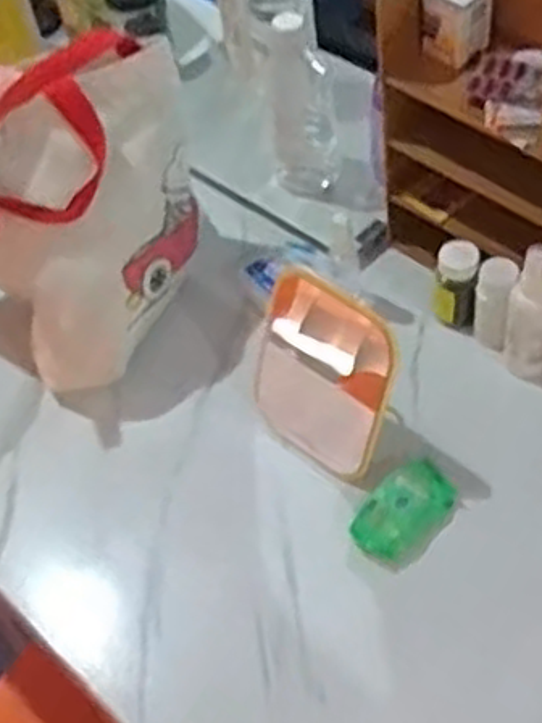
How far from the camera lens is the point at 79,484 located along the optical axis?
85.3 cm

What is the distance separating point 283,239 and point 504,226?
239mm

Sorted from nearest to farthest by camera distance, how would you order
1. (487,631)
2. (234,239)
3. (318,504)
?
1. (487,631)
2. (318,504)
3. (234,239)

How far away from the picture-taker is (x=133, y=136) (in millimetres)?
825

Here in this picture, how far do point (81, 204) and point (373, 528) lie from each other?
1.128ft

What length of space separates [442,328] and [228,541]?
27.4 centimetres

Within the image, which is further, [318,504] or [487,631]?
[318,504]

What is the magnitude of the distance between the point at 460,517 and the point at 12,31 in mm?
750

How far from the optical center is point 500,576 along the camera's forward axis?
74.1cm

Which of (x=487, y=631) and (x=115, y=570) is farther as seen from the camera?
(x=115, y=570)

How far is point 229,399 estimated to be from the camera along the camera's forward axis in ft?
2.889

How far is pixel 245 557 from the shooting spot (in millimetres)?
787

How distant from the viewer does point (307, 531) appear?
30.92 inches

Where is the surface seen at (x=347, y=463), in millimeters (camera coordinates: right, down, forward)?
(62, 82, 808)

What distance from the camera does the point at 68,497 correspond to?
84.7 cm

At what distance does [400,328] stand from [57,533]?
34.1 centimetres

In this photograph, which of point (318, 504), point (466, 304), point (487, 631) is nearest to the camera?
point (487, 631)

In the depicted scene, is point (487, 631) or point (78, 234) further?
point (78, 234)

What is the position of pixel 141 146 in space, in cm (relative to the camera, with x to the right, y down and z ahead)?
(-10.4, -17.5, 83.2)

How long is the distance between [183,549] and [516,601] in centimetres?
26.1

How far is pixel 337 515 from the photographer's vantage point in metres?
0.792

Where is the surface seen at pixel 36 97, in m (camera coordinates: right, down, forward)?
(-0.185, -0.209, 0.818)

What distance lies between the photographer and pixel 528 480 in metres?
0.803
